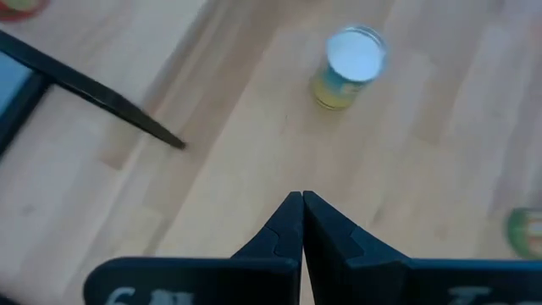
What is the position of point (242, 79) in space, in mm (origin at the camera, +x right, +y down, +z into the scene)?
(-44, -109, 392)

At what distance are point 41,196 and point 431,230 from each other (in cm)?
51.5

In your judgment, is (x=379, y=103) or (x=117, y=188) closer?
(x=117, y=188)

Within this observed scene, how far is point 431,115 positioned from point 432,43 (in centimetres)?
11.6

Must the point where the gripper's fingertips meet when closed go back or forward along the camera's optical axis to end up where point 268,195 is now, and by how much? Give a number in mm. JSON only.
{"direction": "forward", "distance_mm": 255}

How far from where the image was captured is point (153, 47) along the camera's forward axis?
1.199 ft

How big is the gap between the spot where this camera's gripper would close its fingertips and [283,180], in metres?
0.259

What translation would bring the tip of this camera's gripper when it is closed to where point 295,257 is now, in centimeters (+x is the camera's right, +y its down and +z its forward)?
(-0.5, 0.3, -5.1)

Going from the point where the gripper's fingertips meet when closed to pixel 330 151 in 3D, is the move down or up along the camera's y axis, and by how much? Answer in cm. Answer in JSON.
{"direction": "up", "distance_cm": 2.4}

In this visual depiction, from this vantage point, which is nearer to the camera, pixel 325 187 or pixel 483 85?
pixel 325 187

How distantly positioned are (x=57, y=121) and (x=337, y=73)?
374 mm

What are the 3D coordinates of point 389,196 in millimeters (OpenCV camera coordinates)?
(158, 56, 371)

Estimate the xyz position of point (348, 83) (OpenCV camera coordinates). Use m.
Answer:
(0.083, -0.080, 0.304)

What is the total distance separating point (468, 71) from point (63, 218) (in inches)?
23.77

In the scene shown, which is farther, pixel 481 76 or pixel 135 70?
pixel 481 76

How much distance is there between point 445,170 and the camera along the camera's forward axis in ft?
1.247

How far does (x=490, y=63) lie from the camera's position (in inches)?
16.24

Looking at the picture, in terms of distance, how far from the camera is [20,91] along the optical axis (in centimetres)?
36.5

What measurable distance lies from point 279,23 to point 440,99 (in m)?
0.264

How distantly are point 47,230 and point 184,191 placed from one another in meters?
0.176

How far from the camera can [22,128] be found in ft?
1.201

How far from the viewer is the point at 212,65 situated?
15.51 inches

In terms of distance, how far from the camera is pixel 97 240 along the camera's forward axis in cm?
34.5

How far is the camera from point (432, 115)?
39.4 cm

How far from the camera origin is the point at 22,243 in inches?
13.40
